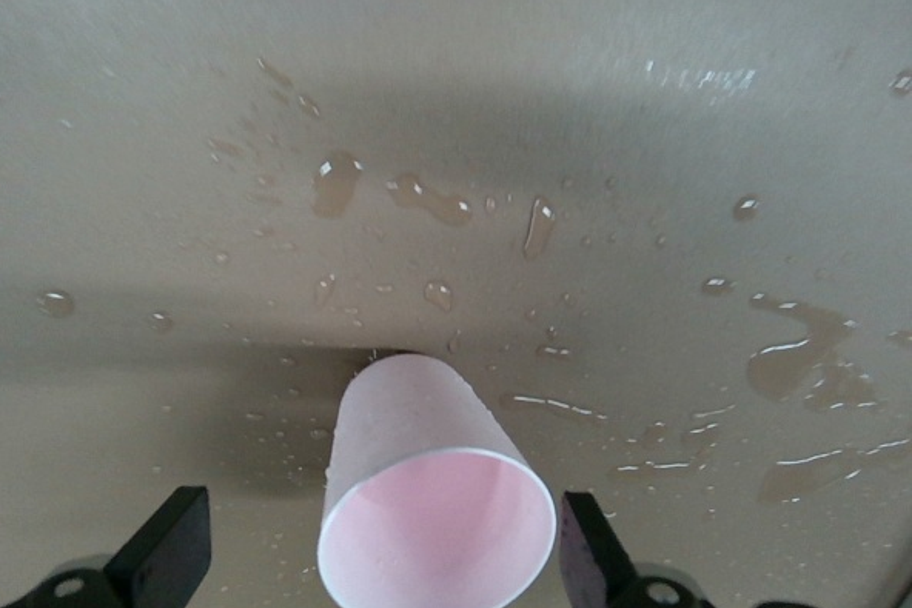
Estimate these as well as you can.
Please check if the fingers are aligned to the smooth plastic pink cup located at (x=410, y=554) within 2 cm. Format: JSON
Answer: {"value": false}
tcp to the smooth plastic pink cup along the approach axis, how far
Measure in centimetres. Format: JSON
Answer: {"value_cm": 5.4}
